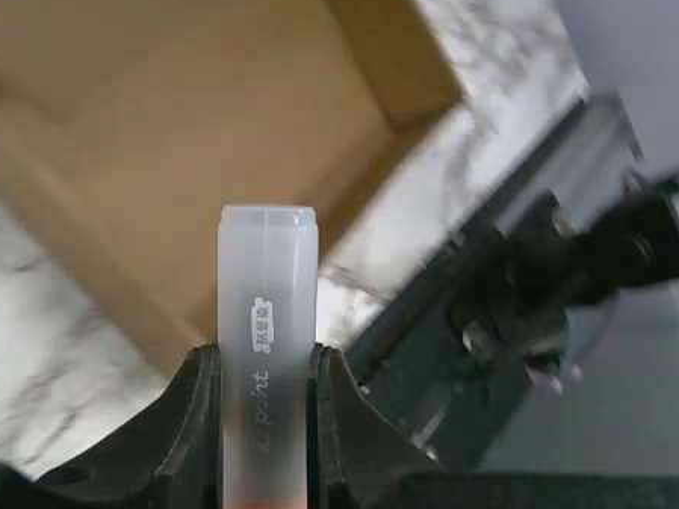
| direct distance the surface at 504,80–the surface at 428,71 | 7.3 inches |
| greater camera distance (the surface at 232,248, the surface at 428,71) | the surface at 428,71 |
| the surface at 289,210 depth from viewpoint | 5.6 inches |
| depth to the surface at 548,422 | 20.5 inches |
